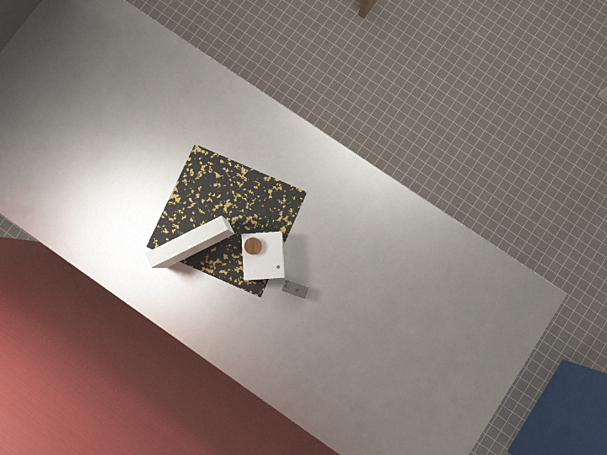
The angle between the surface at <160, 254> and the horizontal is 0 deg.
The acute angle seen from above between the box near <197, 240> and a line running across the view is 27 deg.
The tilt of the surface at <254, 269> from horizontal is 0 deg.
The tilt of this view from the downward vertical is 6 deg.
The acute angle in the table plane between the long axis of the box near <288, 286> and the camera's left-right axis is 19 deg.
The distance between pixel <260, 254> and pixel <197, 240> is 16 centimetres.
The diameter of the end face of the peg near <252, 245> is 4 centimetres.
